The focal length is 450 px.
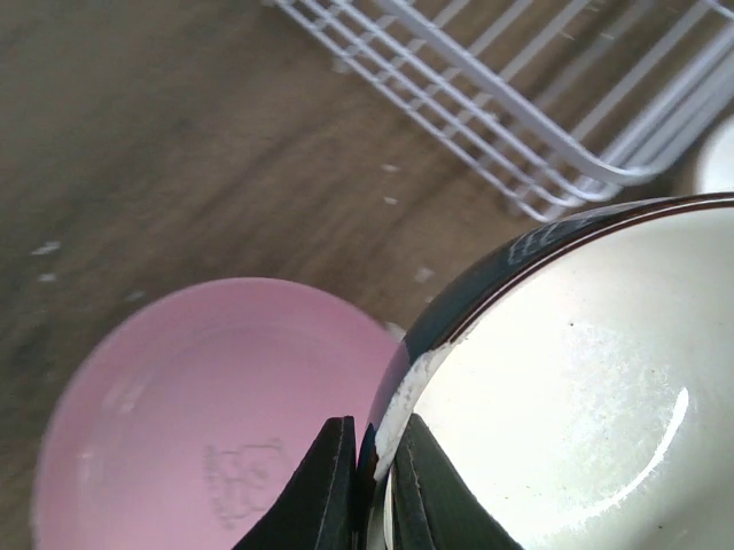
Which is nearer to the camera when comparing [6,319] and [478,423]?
[478,423]

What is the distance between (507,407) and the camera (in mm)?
111

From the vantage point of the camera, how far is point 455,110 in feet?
1.00

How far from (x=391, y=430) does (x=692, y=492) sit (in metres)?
0.10

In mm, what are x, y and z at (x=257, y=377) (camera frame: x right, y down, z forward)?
(-61, 53, 239)

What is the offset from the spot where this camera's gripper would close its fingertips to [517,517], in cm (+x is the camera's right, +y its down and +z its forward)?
(3.8, 2.8, 2.1)

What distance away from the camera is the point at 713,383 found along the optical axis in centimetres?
11.9

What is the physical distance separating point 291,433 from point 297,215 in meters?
0.14

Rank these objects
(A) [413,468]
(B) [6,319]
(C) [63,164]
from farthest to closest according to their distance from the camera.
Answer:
(C) [63,164]
(B) [6,319]
(A) [413,468]

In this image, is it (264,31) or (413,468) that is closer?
(413,468)

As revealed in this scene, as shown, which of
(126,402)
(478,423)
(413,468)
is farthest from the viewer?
(126,402)

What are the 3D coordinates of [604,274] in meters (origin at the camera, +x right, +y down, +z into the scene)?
(0.055, -0.001, 0.105)

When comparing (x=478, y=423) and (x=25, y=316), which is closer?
(x=478, y=423)

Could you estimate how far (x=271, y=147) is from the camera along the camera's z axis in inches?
11.93

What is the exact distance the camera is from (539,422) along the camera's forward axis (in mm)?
114

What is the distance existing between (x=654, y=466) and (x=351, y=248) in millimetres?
201

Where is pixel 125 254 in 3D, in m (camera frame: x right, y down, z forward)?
(-0.159, -0.016, 0.289)

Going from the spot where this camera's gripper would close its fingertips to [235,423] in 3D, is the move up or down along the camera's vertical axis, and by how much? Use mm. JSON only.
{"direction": "down", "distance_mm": 42}

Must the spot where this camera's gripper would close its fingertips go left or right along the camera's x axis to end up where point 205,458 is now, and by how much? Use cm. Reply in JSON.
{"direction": "left", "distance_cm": 8.8}

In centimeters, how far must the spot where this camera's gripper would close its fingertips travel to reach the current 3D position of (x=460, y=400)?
2.4

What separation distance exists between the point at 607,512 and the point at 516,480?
0.093 ft

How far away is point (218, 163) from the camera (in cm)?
30.2

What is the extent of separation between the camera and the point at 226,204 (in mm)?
295

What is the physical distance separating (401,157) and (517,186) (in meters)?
0.08

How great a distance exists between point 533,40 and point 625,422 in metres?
0.29

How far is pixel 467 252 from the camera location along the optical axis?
0.28 meters

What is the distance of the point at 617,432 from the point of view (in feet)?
0.38
